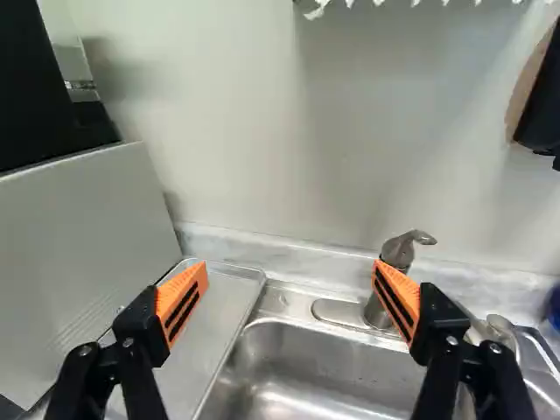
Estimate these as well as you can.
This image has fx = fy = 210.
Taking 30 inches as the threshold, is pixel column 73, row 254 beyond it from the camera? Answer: no
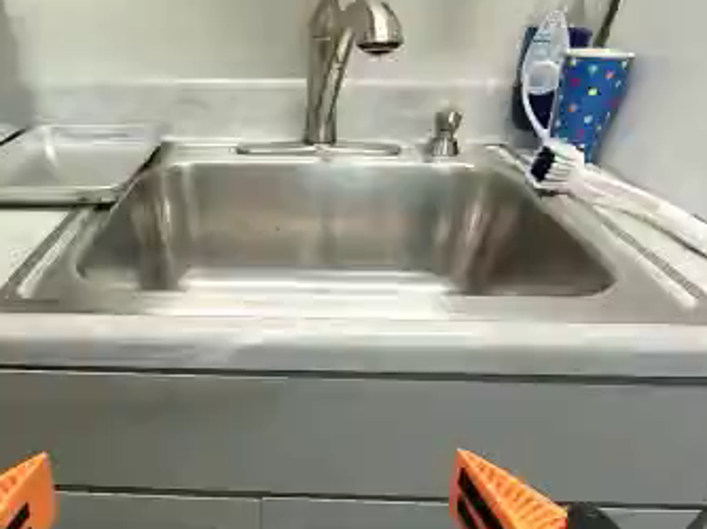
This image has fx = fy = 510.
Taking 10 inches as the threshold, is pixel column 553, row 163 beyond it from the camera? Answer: yes
